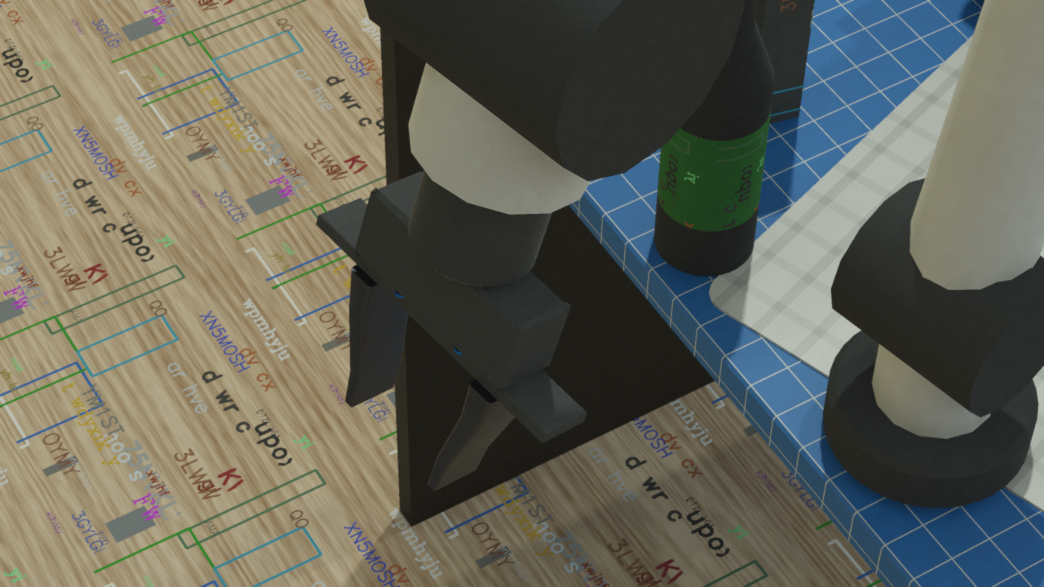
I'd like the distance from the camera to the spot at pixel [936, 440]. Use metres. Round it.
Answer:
approximately 1.4 m
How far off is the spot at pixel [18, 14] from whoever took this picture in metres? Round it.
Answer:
approximately 2.5 m
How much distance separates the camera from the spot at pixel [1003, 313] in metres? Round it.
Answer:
approximately 1.3 m
